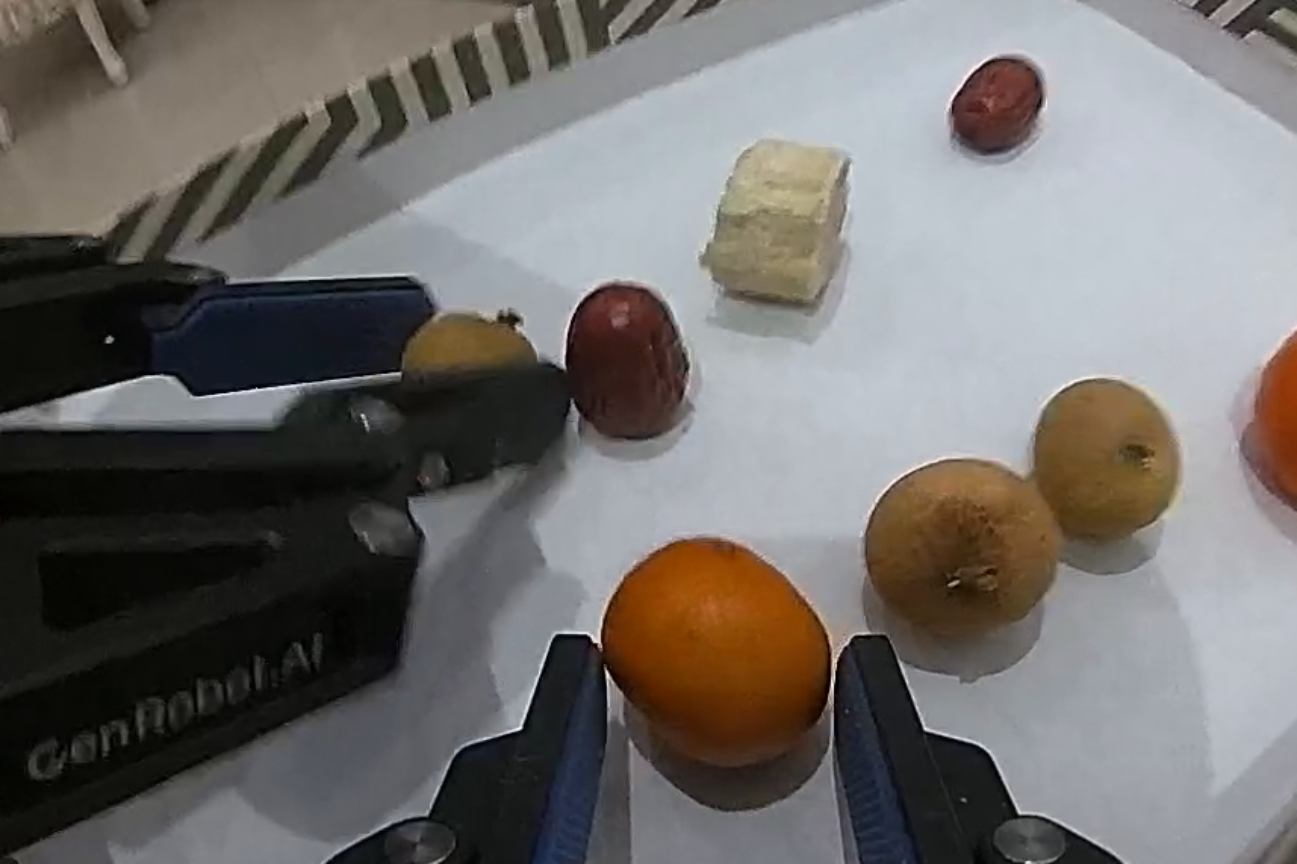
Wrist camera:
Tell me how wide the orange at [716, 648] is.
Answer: Approximately 1.0 inches.
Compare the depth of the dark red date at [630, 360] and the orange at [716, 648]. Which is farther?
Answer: The dark red date.
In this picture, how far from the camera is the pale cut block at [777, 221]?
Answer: Approximately 6.4 inches.
